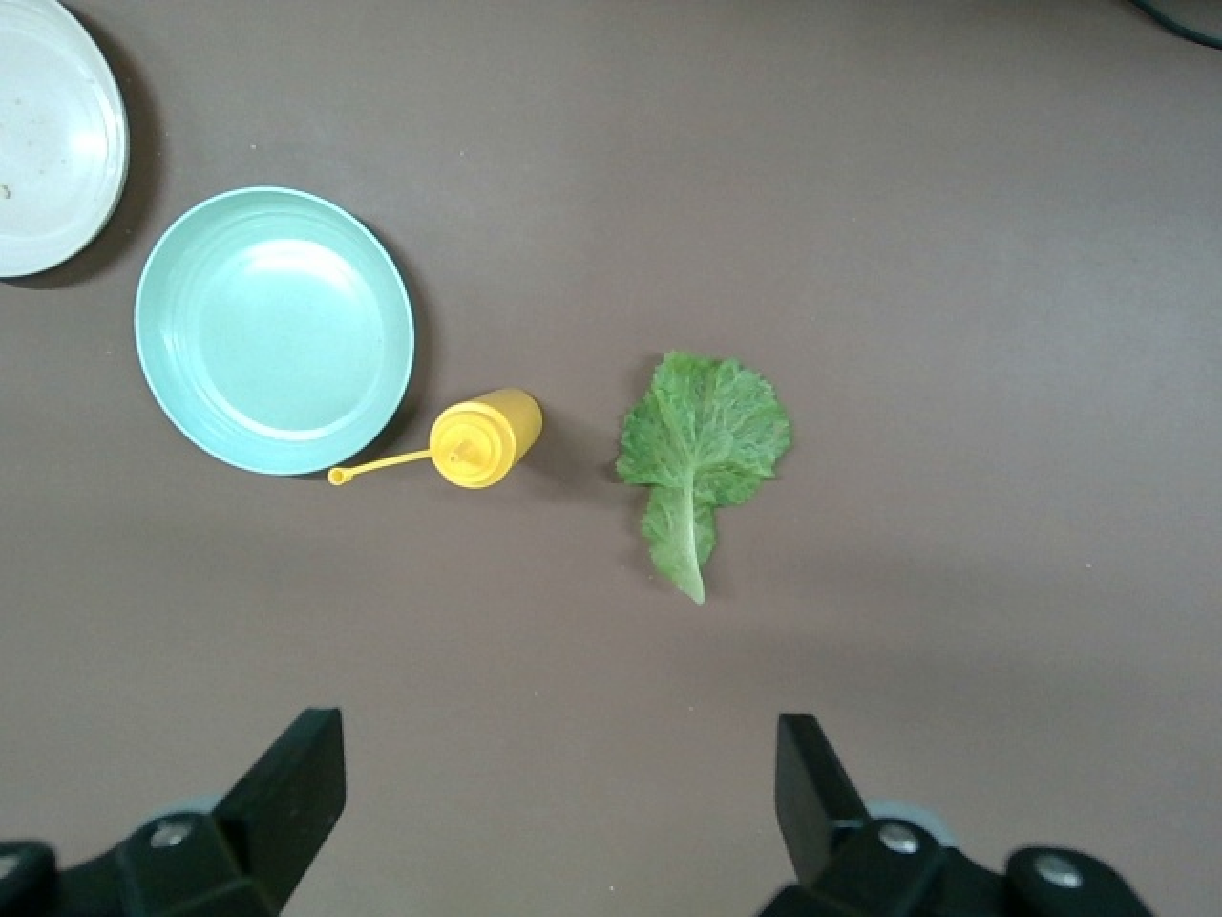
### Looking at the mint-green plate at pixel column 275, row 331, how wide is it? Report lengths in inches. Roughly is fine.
Maybe 8in.

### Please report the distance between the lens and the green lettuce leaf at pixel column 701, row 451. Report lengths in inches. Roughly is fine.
20in.

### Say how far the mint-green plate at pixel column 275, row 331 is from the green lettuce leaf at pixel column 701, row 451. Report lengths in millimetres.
My estimate is 319mm.

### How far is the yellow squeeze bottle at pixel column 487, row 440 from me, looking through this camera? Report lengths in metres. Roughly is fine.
0.39m or so.

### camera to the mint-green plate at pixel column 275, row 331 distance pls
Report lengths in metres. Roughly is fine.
Depth: 0.53m.

